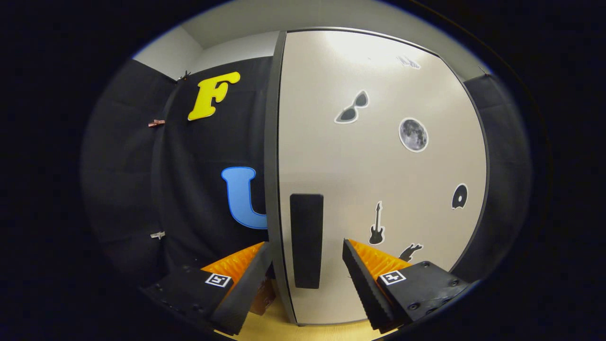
(1) How far apart are the spot at pixel (x=338, y=183) and the spot at pixel (x=218, y=109) in real space, point to point, in mm? Number only.
Solution: 473
(2) does the pale cabinet door at (x=378, y=189) exceed 300 millimetres in distance from the camera
Reply YES or NO.
Solution: NO
(3) the camera and the spot at pixel (x=410, y=224) more than 230 millimetres apart? Reply YES or NO.
Solution: NO
